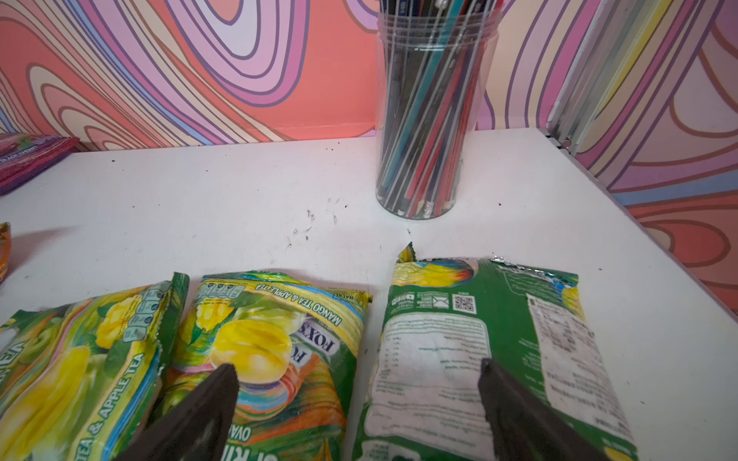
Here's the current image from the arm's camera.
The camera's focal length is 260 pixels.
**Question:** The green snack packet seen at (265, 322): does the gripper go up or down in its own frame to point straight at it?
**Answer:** down

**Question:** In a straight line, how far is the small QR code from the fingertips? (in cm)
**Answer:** 9 centimetres

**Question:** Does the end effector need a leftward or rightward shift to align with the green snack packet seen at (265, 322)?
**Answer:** left

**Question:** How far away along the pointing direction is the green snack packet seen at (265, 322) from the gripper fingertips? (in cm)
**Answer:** 6 centimetres

